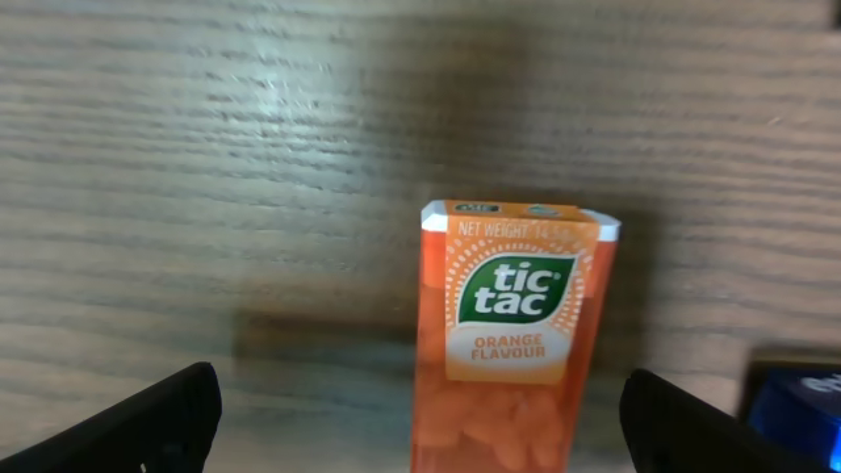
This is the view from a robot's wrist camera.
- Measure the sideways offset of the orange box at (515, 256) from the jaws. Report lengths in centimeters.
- right by 2 cm
